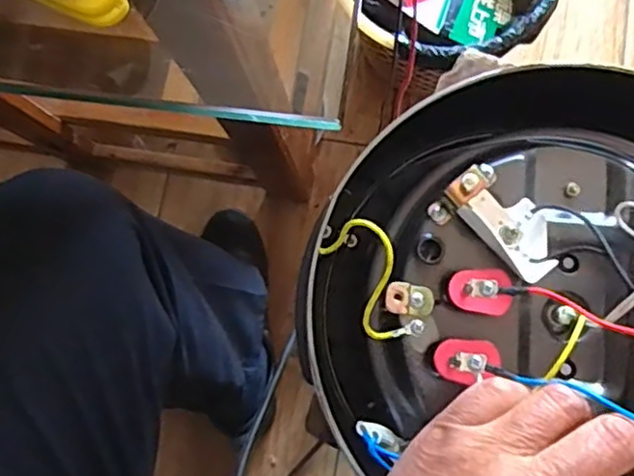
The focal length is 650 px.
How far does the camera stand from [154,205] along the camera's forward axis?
93.6 centimetres

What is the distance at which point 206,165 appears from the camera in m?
0.847

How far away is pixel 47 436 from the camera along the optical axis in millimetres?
374

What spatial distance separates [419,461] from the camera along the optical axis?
0.305 metres

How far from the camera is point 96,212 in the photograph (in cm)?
38.0

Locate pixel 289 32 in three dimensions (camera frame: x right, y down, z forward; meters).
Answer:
(-0.033, -0.245, 0.758)

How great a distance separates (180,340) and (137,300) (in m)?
0.092

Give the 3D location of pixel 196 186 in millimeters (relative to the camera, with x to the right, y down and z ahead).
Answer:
(-168, -74, 899)

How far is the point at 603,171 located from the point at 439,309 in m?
0.120

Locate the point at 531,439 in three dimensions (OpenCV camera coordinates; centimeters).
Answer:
(9.1, 8.5, 28.7)

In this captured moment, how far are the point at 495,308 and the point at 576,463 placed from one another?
3.46 inches

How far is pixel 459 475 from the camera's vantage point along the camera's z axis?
0.935ft

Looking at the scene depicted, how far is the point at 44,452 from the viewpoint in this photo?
0.376m

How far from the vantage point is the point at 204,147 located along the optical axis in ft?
3.062

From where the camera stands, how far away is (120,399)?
404mm
